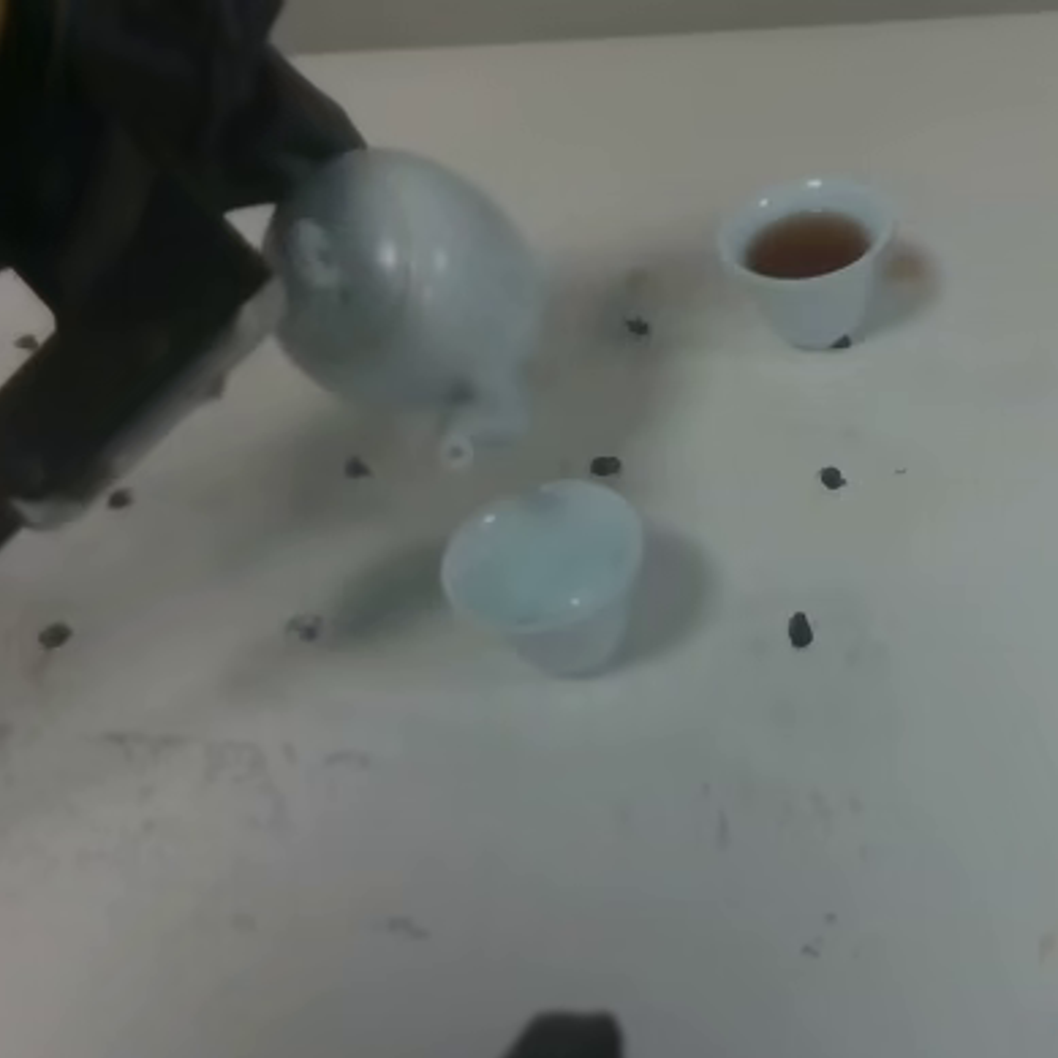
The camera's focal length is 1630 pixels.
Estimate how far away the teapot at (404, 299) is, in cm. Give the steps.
True size ≈ 6.4 cm
Edge pixels: (360, 404), (457, 176)
Size in pixels = √((457 − 360)² + (404 − 176)²) = 248 px
Depth = focal length × true size ÷ size in pixels = 1630 × 6.4 ÷ 248 = 42.1 cm
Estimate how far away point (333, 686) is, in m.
0.504
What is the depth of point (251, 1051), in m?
0.423
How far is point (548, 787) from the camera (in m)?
0.465
